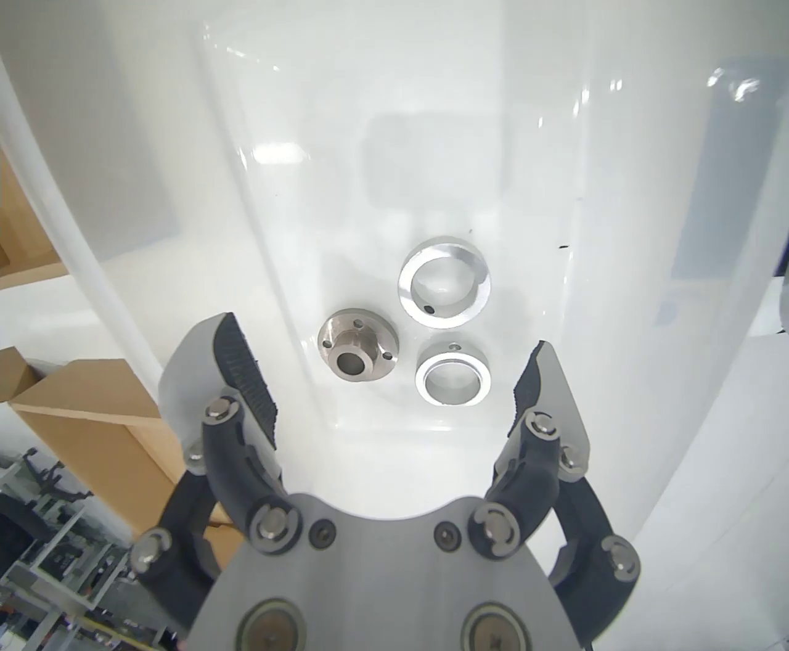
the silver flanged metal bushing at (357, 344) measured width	6cm
